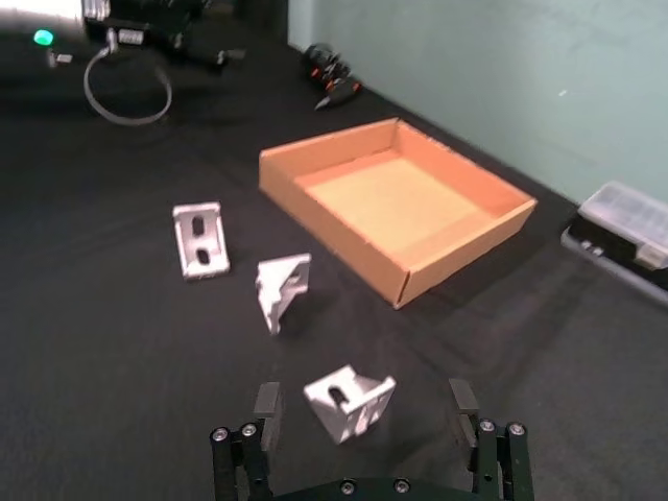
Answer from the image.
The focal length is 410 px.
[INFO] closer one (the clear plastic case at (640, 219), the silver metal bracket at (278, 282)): The silver metal bracket
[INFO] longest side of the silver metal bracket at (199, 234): 2.2 inches
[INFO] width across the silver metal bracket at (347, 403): 1.5 inches
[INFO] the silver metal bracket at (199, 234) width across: 1.4 inches
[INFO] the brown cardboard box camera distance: 17.0 inches
